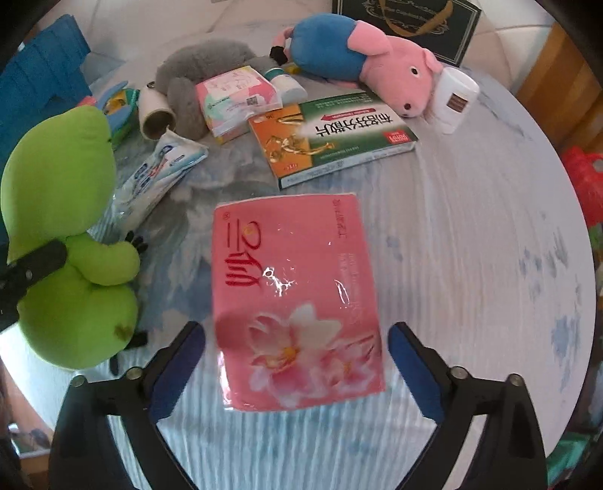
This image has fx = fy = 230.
Question: i need the depth for the round table at pixel [470, 233]
(Unit: centimeters) Tell me briefly.
Answer: Around 17.2 centimeters.

Question: What is the distance between the camera and the white jar at pixel [454, 97] (centimeters)? Tell me briefly.
Answer: About 15.8 centimeters.

Question: Taking depth into account, what's the distance between the pink tissue pack at pixel [293, 297] and the white jar at pixel [454, 97] (centimeters)? Tell me briefly.
Answer: Estimated: 25.4 centimeters.

Question: Tell me how far into the scene the pink tissue pack at pixel [293, 297] sits, measured from the camera. (Unit: centimeters) Tell me briefly.
Answer: Maybe 11.3 centimeters.

Question: From this vantage point, how far off is the small tissue pack at pixel [237, 97] (centimeters)? Tell me briefly.
Answer: It's about 16.8 centimeters away.

Question: What distance separates the spot at pixel [489, 335] from the camera (centimeters)? Tell me briefly.
Answer: Around 14.5 centimeters.

Question: Report the depth difference of the spot at pixel [135, 188] with respect to the spot at pixel [419, 303]. (Unit: centimeters) Tell me briefly.
Answer: Depth difference is 3.1 centimeters.

